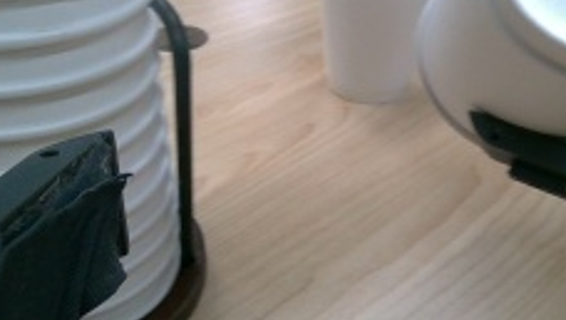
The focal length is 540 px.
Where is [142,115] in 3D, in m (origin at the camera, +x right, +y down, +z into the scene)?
(-0.047, -0.015, 0.189)

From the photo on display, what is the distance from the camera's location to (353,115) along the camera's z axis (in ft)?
1.212

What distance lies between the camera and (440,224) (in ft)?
0.947

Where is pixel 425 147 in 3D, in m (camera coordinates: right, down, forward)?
(0.093, -0.008, 0.341)

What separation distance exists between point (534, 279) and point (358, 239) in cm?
9.0

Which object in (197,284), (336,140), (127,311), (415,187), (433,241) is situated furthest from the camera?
(336,140)

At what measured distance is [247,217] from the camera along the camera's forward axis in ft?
0.962

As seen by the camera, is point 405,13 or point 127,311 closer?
point 127,311

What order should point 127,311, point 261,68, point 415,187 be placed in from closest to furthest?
1. point 127,311
2. point 415,187
3. point 261,68

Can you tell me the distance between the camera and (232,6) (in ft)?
1.678

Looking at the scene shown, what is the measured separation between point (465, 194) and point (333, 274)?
0.099 metres

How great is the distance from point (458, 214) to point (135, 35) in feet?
0.660

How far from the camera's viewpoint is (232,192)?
0.310m

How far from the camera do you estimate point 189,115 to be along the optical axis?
20.7cm

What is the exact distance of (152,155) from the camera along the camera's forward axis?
201 mm

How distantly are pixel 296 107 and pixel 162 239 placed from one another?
176 mm

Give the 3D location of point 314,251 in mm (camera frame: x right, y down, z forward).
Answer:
(16, 46, 274)

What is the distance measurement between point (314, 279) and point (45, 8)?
0.170 meters

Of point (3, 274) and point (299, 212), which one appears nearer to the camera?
point (3, 274)

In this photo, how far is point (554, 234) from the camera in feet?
0.924

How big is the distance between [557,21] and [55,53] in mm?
127

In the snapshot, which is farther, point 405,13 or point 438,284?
point 405,13

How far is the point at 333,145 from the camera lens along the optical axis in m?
0.344
